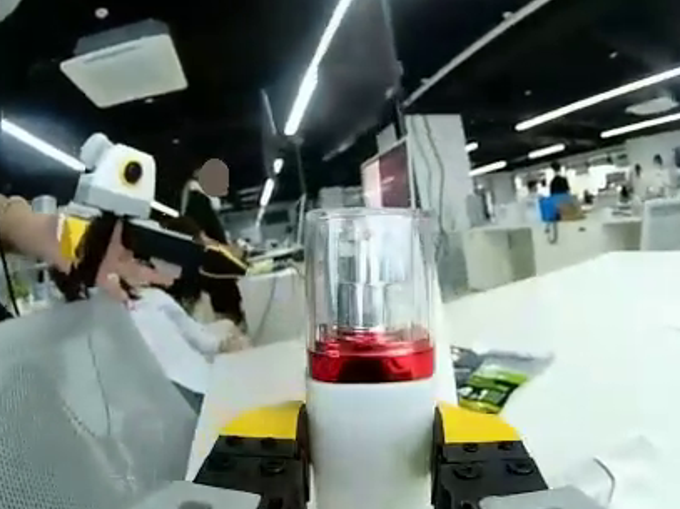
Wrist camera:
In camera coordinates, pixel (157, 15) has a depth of 2.05m.
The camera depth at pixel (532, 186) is 5.01m.
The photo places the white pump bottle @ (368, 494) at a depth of 0.09m.
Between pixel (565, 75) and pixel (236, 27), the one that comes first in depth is pixel (236, 27).
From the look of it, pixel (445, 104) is 4.67m from the camera.
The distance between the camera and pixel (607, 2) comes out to 1.85m.
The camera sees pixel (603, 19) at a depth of 2.11m.
